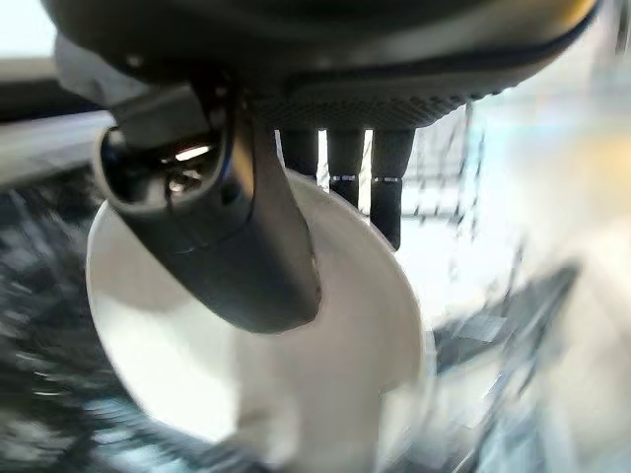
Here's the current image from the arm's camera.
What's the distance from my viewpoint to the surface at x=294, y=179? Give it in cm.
Its depth is about 10.0 cm.
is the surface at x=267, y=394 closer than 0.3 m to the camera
yes
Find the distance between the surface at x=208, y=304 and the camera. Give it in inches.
Close to 3.1 in.
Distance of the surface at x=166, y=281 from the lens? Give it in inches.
It's roughly 5.6 in from the lens.
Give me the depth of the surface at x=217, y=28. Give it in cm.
4.1 cm or so.
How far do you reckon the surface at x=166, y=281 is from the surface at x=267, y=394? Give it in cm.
Approximately 7.8 cm.
